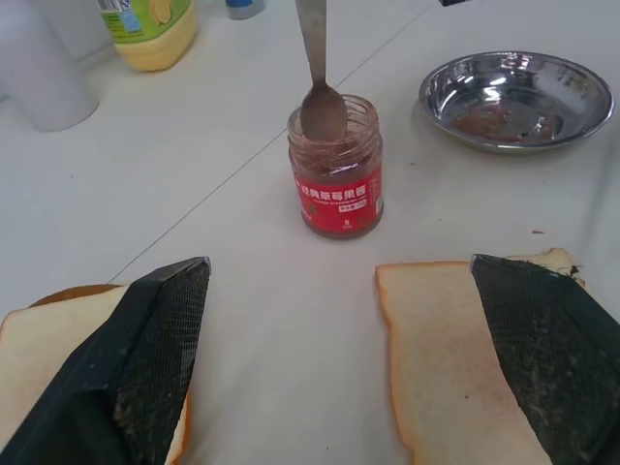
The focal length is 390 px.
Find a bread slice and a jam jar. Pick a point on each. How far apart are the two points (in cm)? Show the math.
Bread slice: at (450, 358), depth ≈ 18.4 cm
Jam jar: at (339, 178), depth ≈ 21.4 cm
Gap across the image ≈ 10.5 cm
Depth gap = 21.4 − 18.4 = 3.0 cm
Straight-line distance = √(gap across the image² + depth gap²) = √(10.5² + 3.0²) = 10.9 cm
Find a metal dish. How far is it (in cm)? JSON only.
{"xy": [515, 98], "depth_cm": 32.1}
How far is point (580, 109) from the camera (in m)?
0.290
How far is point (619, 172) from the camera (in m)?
0.258
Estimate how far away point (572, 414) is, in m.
0.064
